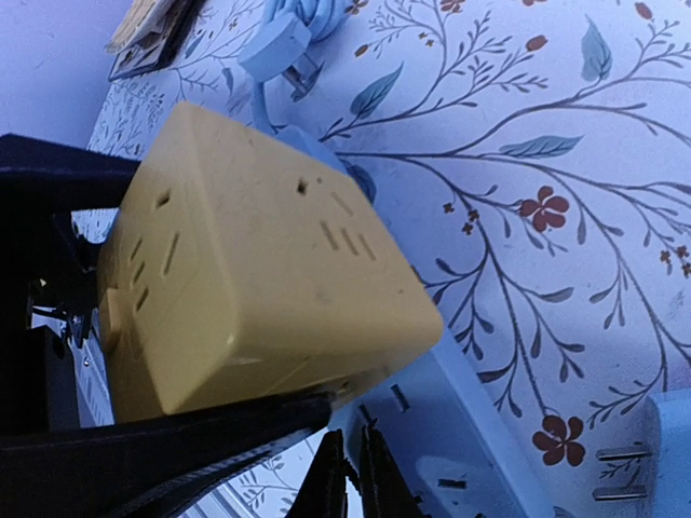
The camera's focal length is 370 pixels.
1. Between the spot at (269, 67) and the spot at (661, 307), which is nearer the lens?
(a) the spot at (269, 67)
(b) the spot at (661, 307)
b
2. Let me know the depth of the spot at (197, 19).
(a) 28.9 centimeters
(b) 134.8 centimeters
(c) 62.4 centimeters
a
3. what depth is the spot at (285, 358) at
(a) 8.6 centimeters
(b) 2.9 centimeters
(c) 14.9 centimeters
(d) 4.9 centimeters
d
4. In three-dimensional space, how far apart are the spot at (269, 67) and the spot at (285, 358)?
(a) 14.7 centimeters
(b) 31.0 centimeters
a
5. So how far away from us is the spot at (391, 94) in this picture?
(a) 7.1 centimeters
(b) 29.7 centimeters
(c) 14.6 centimeters
c
6. Which is farther away in this picture, the spot at (654, 154) or the spot at (398, 149)?
(a) the spot at (654, 154)
(b) the spot at (398, 149)
b
